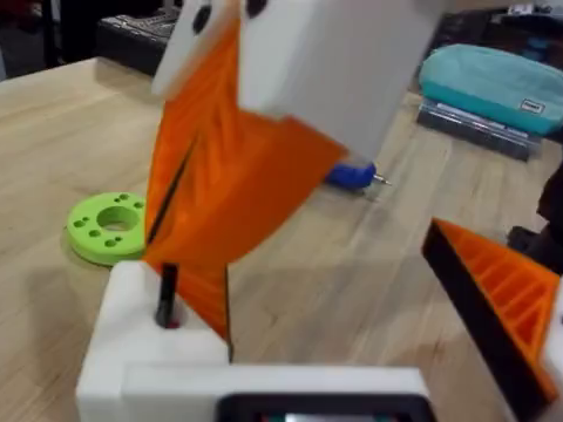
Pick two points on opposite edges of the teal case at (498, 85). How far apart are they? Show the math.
Physical size ≈ 11.4 cm
Edge pixels: (488, 117), (509, 53)
Size in pixels = √((509 - 488)² + (117 - 53)²) = 67 px
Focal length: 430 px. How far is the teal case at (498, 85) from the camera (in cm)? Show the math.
Distance from the camera = focal length · physical size / size in pixels = 430 · 11.4 / 67 = 73.2 cm
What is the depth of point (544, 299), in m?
0.098
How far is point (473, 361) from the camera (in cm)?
35.7
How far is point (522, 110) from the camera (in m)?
0.695
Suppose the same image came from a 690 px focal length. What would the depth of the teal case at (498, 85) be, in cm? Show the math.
Distance from the camera = focal length · physical size / size in pixels = 690 · 11.4 / 67 = 117.4 cm
